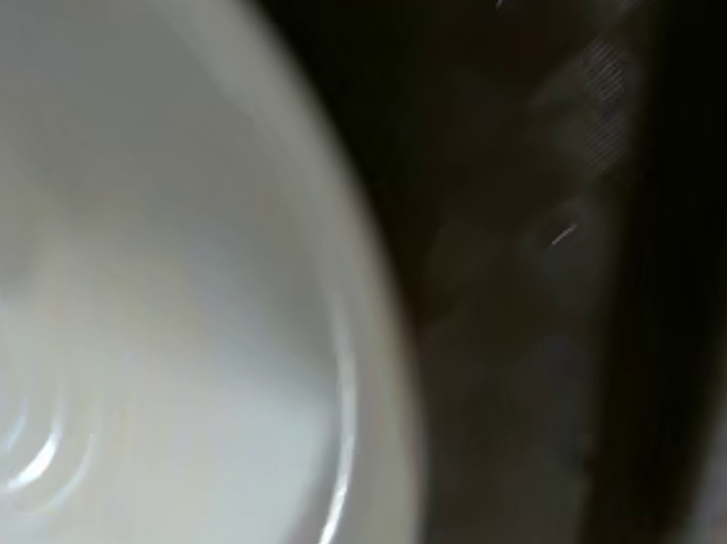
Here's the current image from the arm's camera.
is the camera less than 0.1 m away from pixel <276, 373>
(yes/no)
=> No.
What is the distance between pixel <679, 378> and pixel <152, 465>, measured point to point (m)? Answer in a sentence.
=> A string stretched from pixel <679, 378> to pixel <152, 465> would measure 0.081 m.
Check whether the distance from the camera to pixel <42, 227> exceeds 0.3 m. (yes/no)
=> No.
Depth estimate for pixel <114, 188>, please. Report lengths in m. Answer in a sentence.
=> Pixel <114, 188> sits 0.121 m from the camera.
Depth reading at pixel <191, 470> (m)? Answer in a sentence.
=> Pixel <191, 470> sits 0.133 m from the camera.
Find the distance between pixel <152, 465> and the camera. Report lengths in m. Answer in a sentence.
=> Measured from the camera, pixel <152, 465> is 0.135 m away.
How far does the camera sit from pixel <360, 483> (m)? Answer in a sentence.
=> Pixel <360, 483> has a depth from the camera of 0.129 m.
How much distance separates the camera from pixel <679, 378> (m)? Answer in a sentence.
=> The camera is separated from pixel <679, 378> by 0.116 m.
